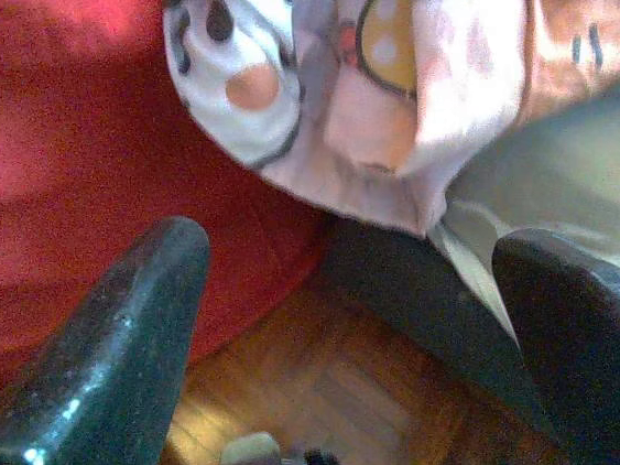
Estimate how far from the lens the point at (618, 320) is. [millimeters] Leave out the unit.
63
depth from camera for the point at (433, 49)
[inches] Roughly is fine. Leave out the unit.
7
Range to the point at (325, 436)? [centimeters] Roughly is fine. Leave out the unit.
52
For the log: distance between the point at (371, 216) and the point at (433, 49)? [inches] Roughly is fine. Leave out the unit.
5
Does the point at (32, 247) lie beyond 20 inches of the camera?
No.
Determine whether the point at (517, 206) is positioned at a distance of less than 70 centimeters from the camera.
Yes.
